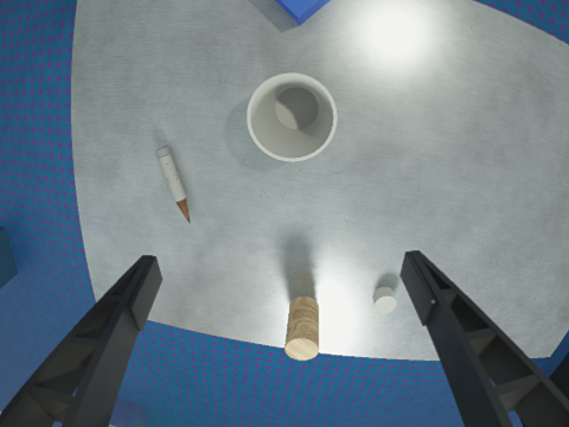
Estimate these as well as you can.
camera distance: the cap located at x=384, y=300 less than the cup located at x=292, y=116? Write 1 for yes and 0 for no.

0

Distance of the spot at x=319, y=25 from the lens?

30 cm.

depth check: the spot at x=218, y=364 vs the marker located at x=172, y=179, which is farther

The spot at x=218, y=364.

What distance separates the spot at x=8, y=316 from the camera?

180 cm.

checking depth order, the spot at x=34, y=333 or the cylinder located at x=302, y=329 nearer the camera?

The cylinder located at x=302, y=329.

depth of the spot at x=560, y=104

30 cm.

